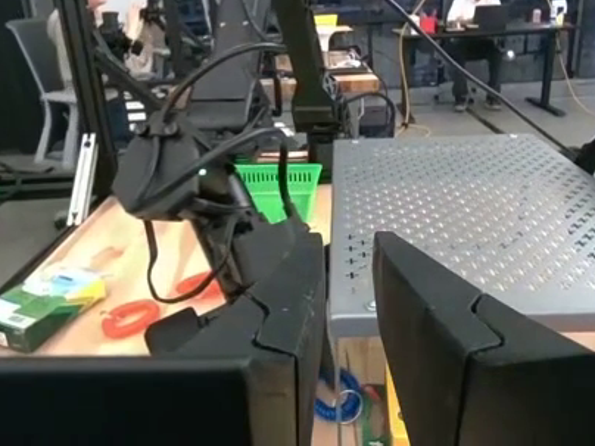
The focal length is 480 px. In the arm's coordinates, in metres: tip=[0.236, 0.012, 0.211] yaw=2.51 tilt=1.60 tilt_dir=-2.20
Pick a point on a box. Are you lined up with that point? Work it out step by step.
Box: at (30, 312)
Where the gripper would land if it went straight down: below the image
Error right in the image ≈ -0.292 m
Error up in the image ≈ 0.276 m
Image right, in the arm's axes = (cos(yaw), sin(yaw)) = (cos(2.51), sin(2.51)) = (-0.807, 0.590)
Image up, in the arm's axes = (-sin(yaw), cos(yaw)) = (-0.590, -0.807)
Move = error right × image right + error up × image up = -0.292 × (-0.807, 0.590) + 0.276 × (-0.590, -0.807) = (0.073, -0.395) m
Goal = tip + move = (0.236, 0.012) + (0.073, -0.395) = (0.309, -0.383) m
Distance to move = √(0.073² + (-0.395)²) = 0.402 m
Lined up (within 0.02 m)? 0.402 ≥ 0.02, so no
